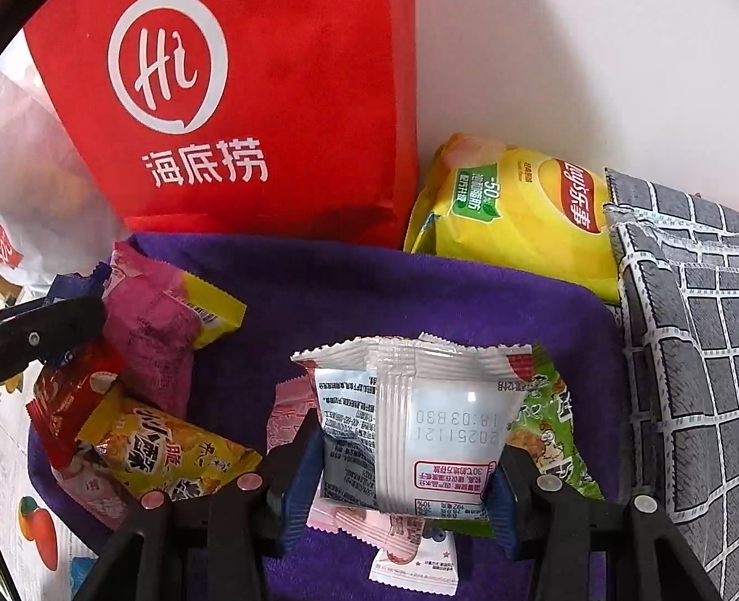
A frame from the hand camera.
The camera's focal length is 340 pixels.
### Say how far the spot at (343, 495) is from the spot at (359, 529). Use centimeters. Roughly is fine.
around 4 cm

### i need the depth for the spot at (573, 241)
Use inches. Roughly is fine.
around 7 in

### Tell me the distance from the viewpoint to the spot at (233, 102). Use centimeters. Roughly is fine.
around 13 cm

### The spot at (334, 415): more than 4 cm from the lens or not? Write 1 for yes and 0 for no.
1

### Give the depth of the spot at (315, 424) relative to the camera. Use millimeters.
around 102 mm

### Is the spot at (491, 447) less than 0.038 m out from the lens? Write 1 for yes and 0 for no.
0

